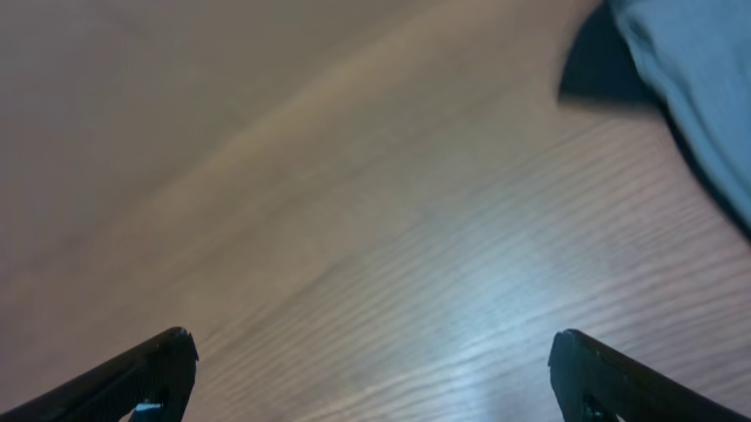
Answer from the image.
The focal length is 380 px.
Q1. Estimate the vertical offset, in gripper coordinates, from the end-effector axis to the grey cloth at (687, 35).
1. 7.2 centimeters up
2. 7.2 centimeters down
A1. 1. 7.2 centimeters up

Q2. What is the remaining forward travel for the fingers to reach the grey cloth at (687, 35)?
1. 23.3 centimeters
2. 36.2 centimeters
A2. 1. 23.3 centimeters

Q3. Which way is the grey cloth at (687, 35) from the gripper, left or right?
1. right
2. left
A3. 1. right

